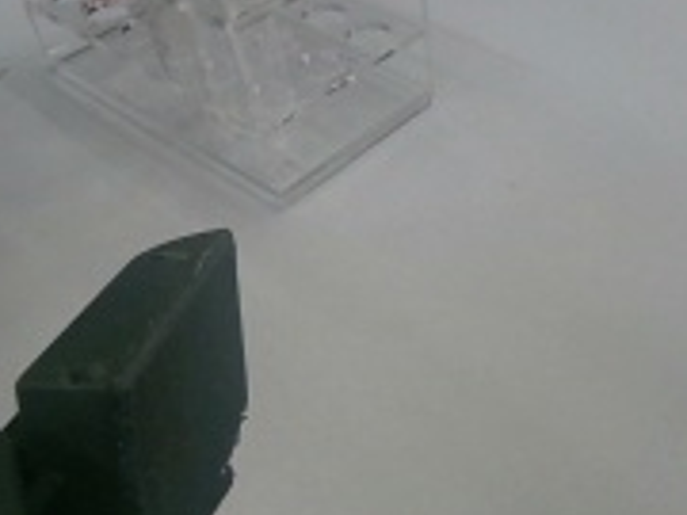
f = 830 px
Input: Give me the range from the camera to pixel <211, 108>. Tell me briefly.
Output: The z-distance from the camera to pixel <211, 108> is 303 mm.
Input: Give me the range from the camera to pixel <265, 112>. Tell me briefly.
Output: The z-distance from the camera to pixel <265, 112> is 276 mm.
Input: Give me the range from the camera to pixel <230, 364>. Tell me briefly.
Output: The z-distance from the camera to pixel <230, 364> is 96 mm.
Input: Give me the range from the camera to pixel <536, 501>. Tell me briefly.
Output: The z-distance from the camera to pixel <536, 501> is 201 mm.
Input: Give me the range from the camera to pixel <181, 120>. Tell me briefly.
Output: The z-distance from the camera to pixel <181, 120> is 336 mm.
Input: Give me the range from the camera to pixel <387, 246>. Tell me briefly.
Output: The z-distance from the camera to pixel <387, 246> is 273 mm.
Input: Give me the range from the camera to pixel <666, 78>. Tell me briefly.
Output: By my estimate, pixel <666, 78> is 318 mm from the camera.
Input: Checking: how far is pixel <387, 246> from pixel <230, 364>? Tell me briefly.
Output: The straight-line distance between pixel <387, 246> and pixel <230, 364> is 180 mm.
